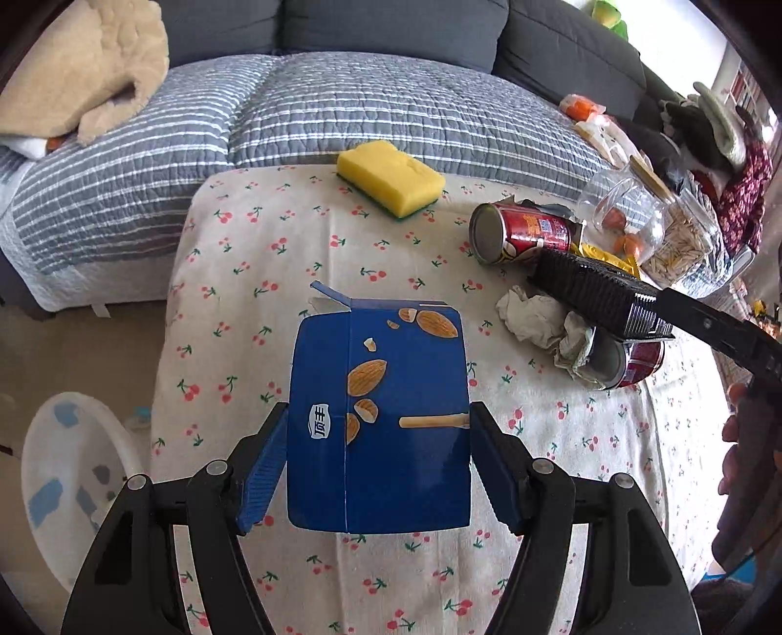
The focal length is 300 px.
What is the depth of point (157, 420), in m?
0.143
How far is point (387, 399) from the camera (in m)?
0.107
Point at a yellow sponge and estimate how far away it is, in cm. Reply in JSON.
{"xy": [389, 175], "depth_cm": 22.8}
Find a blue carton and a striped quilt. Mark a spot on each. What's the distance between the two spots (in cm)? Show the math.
Blue carton: at (379, 435), depth ≈ 10.2 cm
Striped quilt: at (302, 106), depth ≈ 26.5 cm
Gap across the image ≈ 30.7 cm
Depth gap = 26.5 - 10.2 = 16.3 cm
Total distance = √(gap across the image² + depth gap²) = √(30.7² + 16.3²) = 34.8 cm
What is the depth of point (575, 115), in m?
0.506
